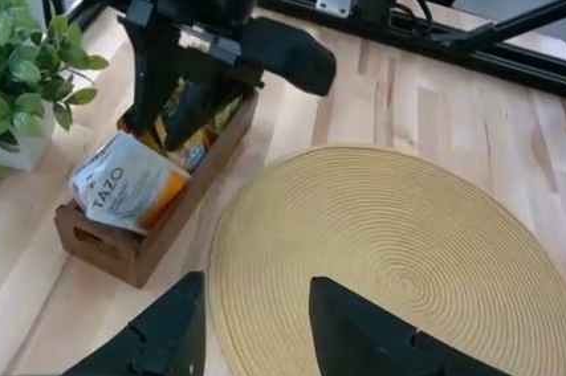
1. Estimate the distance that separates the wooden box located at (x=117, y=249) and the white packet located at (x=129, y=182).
5.3 centimetres
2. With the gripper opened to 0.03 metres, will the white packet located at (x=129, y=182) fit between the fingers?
no
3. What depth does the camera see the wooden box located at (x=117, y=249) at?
33.3 centimetres
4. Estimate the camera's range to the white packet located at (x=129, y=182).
32.6 centimetres
